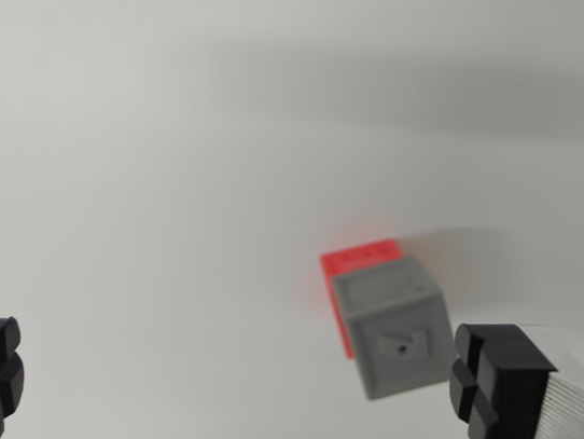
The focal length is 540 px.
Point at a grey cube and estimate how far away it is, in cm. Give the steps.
Location: (391, 303)
Opposite edges: (380, 265), (413, 387)
Apparent size = sqrt((413 - 380)^2 + (387 - 265)^2) = 126 px
Physical size: about 7.2 cm
Distance from the camera = focal length * physical size / apparent size = 540 * 7.2 / 126 = 30.9 cm
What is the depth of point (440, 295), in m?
0.288
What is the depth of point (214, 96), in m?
0.368
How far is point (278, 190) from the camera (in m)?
0.384
